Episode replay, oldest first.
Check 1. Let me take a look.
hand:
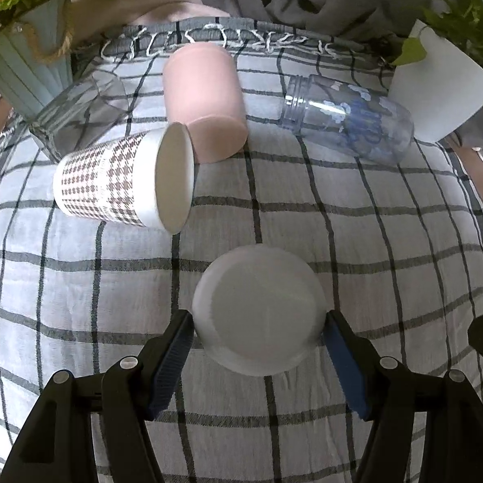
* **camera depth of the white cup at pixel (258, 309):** 9.9 centimeters
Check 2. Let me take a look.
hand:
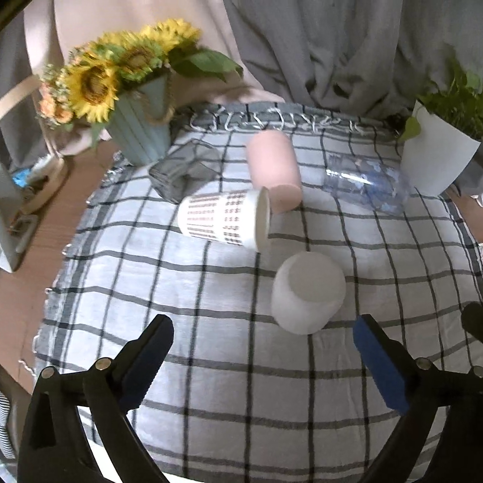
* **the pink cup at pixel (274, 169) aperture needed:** 6.4 centimeters
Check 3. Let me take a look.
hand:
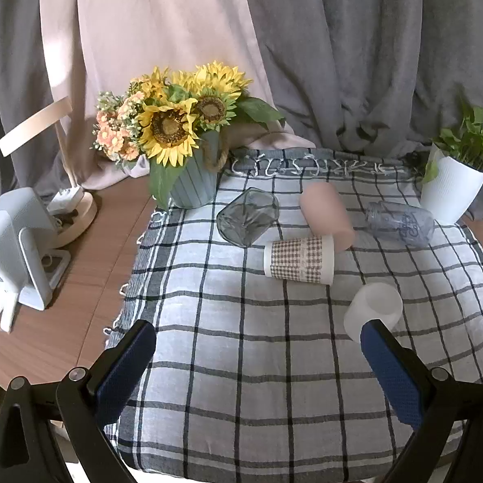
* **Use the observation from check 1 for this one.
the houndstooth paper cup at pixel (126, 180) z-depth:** 11.9 centimeters
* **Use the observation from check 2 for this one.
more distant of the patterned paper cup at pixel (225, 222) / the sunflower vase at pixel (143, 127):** The sunflower vase
